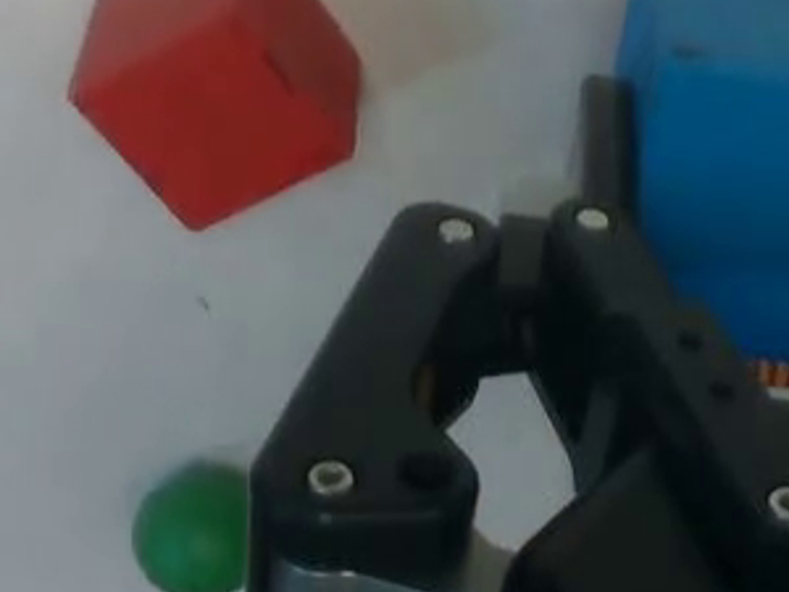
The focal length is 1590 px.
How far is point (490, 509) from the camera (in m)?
0.555
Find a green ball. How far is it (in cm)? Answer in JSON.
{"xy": [195, 517], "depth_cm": 50.7}
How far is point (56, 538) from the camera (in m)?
0.556
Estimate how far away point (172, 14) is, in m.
0.385
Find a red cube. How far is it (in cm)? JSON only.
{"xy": [219, 74], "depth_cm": 37.9}
